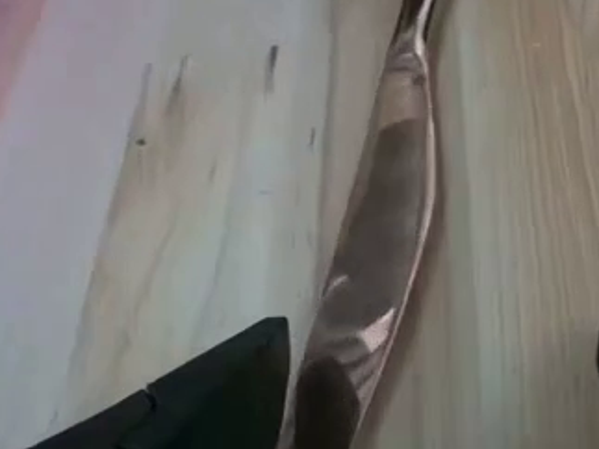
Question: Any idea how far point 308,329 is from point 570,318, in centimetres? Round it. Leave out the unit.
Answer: 5

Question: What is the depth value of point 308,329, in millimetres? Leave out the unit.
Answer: 121

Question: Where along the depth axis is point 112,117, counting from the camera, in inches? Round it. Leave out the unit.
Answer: 6

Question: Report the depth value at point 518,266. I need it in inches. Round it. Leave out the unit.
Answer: 5

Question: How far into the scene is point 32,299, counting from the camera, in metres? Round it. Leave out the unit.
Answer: 0.14

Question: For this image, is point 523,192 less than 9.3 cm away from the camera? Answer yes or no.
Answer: no

